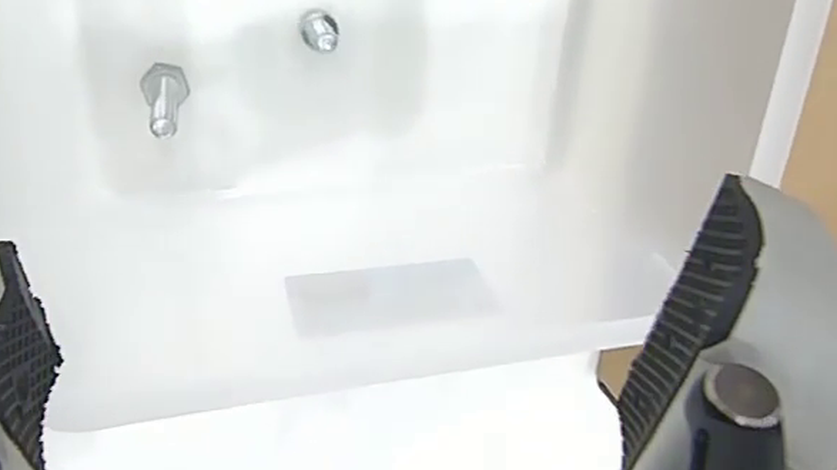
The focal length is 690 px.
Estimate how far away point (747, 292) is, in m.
0.09
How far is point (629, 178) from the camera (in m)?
0.26
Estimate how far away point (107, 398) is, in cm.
16.8
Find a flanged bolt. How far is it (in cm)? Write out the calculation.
Location: (164, 84)
Opposite edges: (165, 63), (165, 137)
Span in pixels = 137 - 63 = 74 px
Physical span ~ 2.4 cm
Distance from the camera = focal length * physical span / span in pixels = 690 * 2.4 / 74 = 22.4 cm
